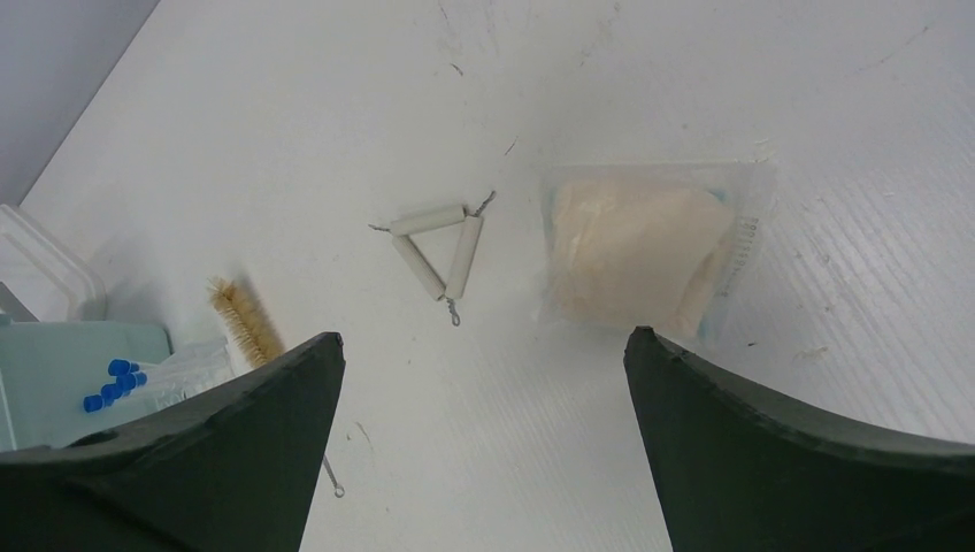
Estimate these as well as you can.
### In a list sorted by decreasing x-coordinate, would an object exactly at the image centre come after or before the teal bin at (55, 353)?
Before.

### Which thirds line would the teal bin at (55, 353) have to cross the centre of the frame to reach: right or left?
Right.

